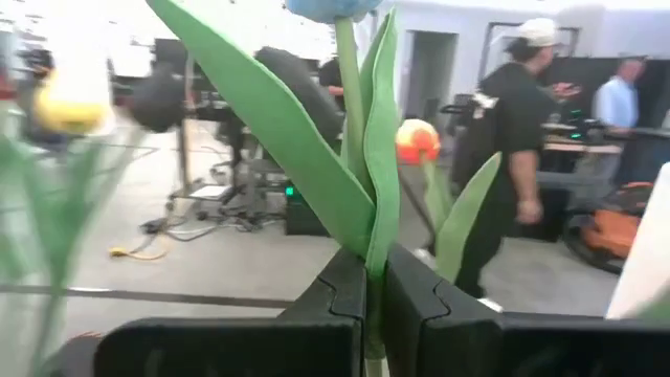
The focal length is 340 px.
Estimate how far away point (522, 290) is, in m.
2.286
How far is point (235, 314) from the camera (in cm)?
188.3
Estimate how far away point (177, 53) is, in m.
2.791
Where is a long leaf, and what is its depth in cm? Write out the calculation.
Position in the image: (280, 124)
Opposite edges: (252, 131), (295, 97)
Size in the image = sqrt((295 - 252)^2 + (131 - 97)^2) = 55 px
Real size ≈ 1.5 cm
Depth = focal length * real size / size in the image = 340 * 1.5 / 55 = 9.3 cm
